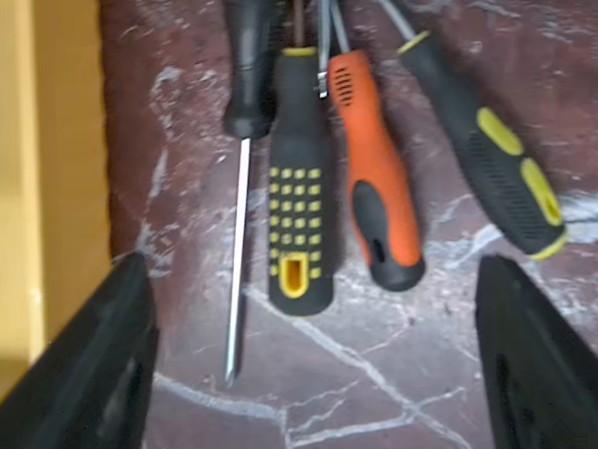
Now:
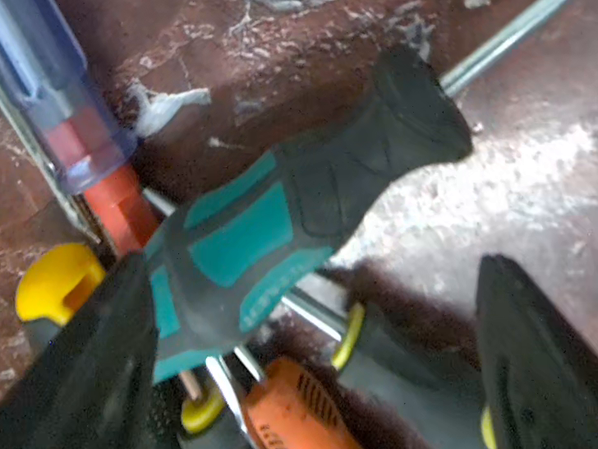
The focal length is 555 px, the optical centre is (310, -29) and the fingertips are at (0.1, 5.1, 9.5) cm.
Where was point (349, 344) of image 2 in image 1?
[415, 41]
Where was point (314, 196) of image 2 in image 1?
out of view
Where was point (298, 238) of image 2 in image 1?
out of view
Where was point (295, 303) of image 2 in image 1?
[393, 6]
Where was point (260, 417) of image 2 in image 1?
[341, 62]
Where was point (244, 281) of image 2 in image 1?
out of view
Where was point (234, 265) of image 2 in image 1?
out of view
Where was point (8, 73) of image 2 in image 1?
out of view
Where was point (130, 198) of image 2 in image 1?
out of view
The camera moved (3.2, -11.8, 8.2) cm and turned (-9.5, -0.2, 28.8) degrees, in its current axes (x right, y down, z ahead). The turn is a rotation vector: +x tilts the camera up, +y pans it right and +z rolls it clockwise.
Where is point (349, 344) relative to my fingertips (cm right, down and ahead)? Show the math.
In image 1: (415, 41)
Lens distortion: small
Without the rotation = (415, 41) rotated by (9.5, 0.2, -28.8) degrees = (415, -107)
Shift in y = -107 − 344 = -451 px
Pixels from centre = -107 − (-29) = -78 px
Depth = (focal length × move down − pixels from centre × move ahead) ÷ shift = (555 × (-11.8) − (-78) × 8.2) ÷ (-451) = (-6549 − (-639.6)) ÷ (-451) = -5909.4 ÷ (-451) = 13.1 cm
Right of the camera ≈ 0.9 cm
Down from the camera ≈ 8.2 cm
Offset = (right, down, depth) − fingertips = (0.9, 8.2, 13.1) − (0.1, 5.1, 9.5) = (0.8, 3.1, 3.6) cm
Between the fingers? no
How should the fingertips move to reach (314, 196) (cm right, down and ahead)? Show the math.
In image 1: out of view, so can't triangulate
Depth ≈ 11.4 cm
Right of the camera ≈ 0.1 cm
Down from the camera ≈ 4.3 cm
Offset = (right, down, depth) − fingertips = (0.1, 4.3, 11.4) − (0.1, 5.1, 9.5) = (0.0, -0.8, 1.9) cm
Between the fingers? no
